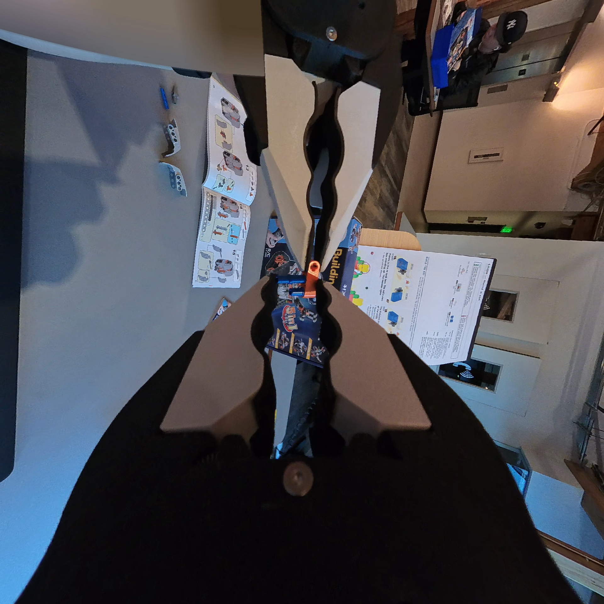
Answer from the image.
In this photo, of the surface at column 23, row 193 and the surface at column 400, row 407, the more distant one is the surface at column 23, row 193.
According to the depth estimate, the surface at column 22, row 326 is 0.296 metres from the camera.
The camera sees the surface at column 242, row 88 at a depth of 0.117 metres.
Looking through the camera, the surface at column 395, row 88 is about 0.140 metres away.
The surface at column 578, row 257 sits 3.456 metres from the camera.
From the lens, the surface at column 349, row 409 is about 0.068 metres away.
